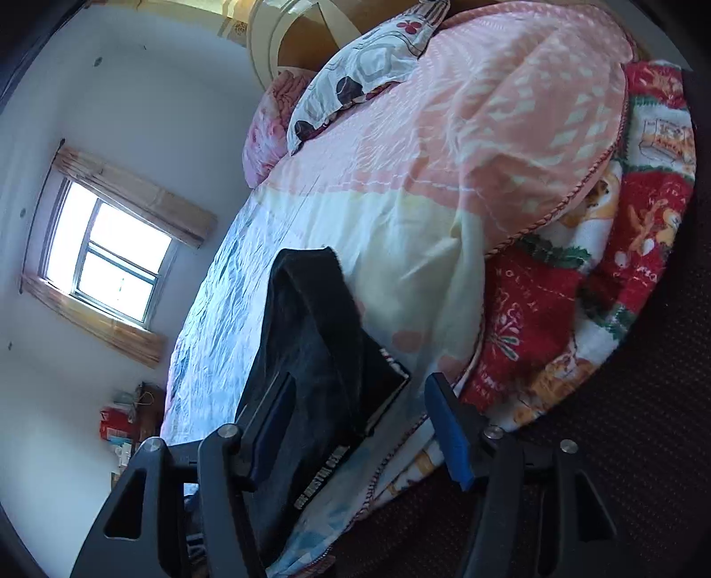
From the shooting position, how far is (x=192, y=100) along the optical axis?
1508 mm

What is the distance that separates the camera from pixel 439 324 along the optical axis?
0.390 feet

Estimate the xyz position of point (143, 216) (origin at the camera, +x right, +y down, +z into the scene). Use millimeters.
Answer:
(-1757, -731, 1638)

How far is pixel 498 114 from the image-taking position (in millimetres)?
110

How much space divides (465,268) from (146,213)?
2467 mm

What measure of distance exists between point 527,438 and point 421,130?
18.5 centimetres

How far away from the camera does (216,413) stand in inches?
16.63

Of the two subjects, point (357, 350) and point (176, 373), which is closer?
point (357, 350)

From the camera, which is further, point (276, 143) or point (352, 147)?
point (276, 143)

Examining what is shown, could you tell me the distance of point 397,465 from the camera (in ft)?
0.401

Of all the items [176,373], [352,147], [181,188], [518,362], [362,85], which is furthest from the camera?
[181,188]

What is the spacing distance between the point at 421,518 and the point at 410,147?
0.212m

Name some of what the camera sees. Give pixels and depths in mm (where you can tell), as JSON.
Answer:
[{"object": "pants", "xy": [310, 355]}, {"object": "red cartoon blanket", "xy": [577, 311], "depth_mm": 94}, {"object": "window", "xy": [106, 266]}, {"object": "cluttered stand", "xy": [129, 422]}, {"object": "pink patterned blanket", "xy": [489, 133], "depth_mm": 107}]

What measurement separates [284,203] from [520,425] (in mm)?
628

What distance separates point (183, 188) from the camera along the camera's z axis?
5.958ft

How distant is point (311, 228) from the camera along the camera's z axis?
300 mm

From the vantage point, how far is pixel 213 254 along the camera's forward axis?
2162mm

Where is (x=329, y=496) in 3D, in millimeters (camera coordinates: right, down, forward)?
(-17, 115, 136)
